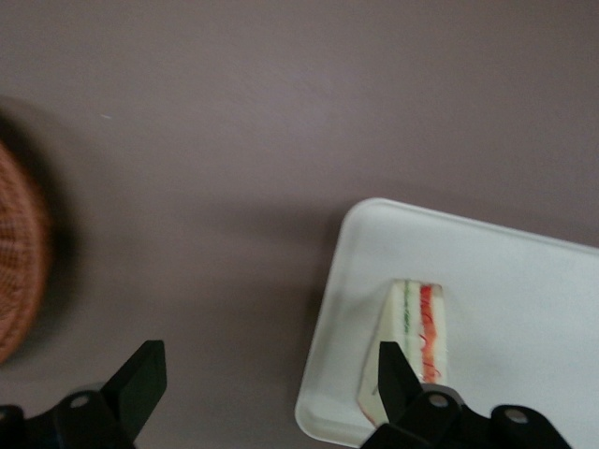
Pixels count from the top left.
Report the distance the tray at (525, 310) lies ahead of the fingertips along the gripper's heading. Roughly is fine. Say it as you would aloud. one hundred ninety millimetres
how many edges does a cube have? 12 edges
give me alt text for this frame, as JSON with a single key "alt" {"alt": "Two black gripper fingers above a plain surface, with a layered sandwich on a white tray and part of a woven basket at the left edge"}
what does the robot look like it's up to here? probably picking up or placing food
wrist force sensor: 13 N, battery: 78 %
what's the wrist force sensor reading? The wrist force sensor reads 13 N.
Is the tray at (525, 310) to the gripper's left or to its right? right
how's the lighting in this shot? dim, with soft shadows
